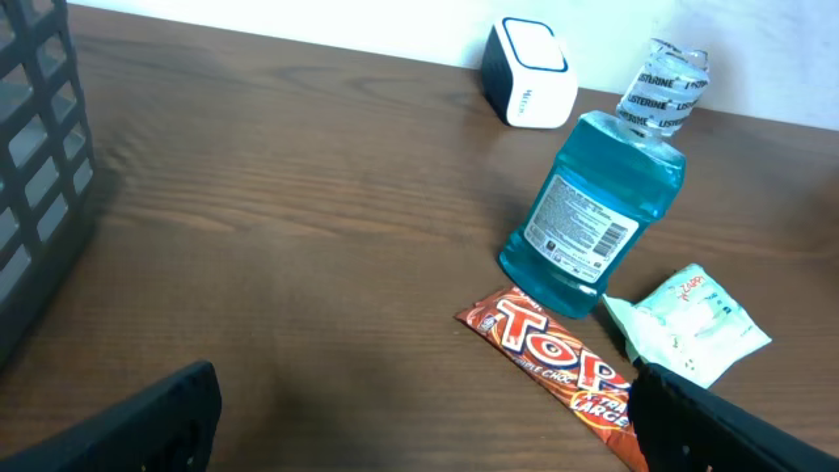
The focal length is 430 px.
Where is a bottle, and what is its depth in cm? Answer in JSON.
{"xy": [616, 177], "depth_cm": 23.8}
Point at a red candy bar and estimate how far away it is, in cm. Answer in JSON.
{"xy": [505, 319], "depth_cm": 27.2}
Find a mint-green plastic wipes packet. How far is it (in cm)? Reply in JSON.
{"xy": [691, 332], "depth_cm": 28.8}
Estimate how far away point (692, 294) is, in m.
0.308
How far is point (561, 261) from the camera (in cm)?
28.3
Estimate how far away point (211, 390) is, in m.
0.095
